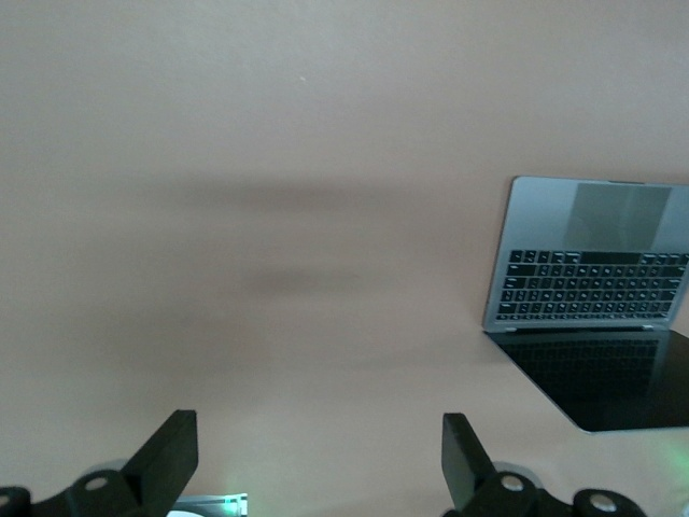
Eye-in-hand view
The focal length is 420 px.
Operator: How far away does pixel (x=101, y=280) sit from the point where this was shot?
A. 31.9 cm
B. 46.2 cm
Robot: B.
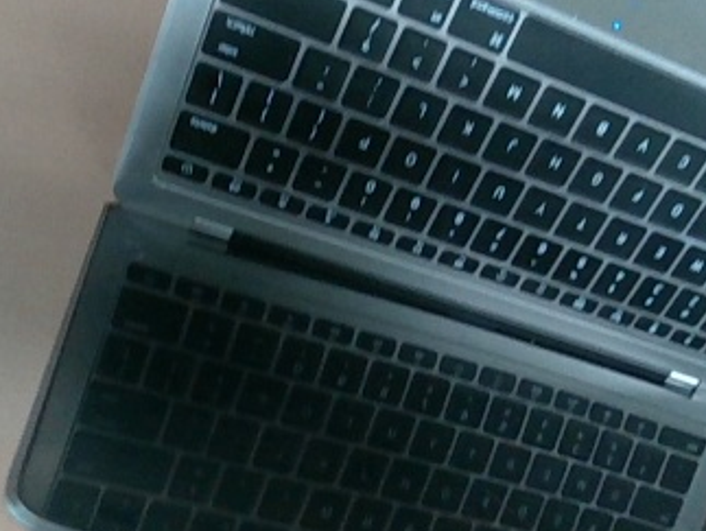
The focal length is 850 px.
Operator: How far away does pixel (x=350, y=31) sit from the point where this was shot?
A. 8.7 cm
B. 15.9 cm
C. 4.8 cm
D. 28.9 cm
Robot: D.
